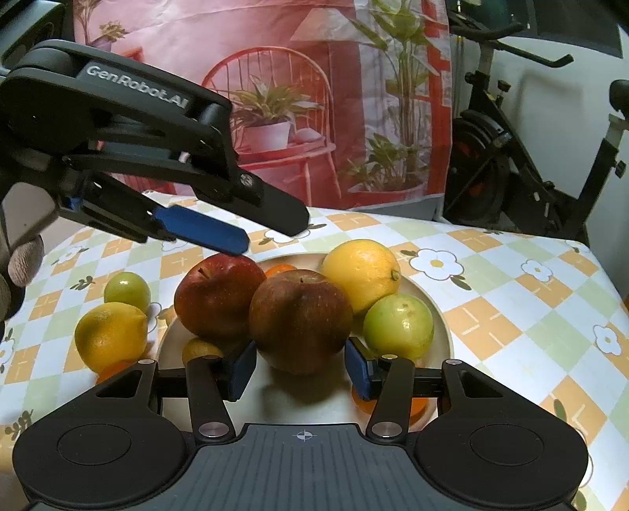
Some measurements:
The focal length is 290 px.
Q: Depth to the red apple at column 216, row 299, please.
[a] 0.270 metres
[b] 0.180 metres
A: b
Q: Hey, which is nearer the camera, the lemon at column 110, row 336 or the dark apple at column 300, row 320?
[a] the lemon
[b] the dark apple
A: b
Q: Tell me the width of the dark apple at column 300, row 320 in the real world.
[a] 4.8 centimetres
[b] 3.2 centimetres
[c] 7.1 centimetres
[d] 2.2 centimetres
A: a
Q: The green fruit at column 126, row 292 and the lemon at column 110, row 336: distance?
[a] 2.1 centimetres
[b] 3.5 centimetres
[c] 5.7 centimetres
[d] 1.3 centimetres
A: c
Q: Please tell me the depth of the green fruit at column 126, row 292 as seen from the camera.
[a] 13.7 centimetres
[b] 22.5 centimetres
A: b
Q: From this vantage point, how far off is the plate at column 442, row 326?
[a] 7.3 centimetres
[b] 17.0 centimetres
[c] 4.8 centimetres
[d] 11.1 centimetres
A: b
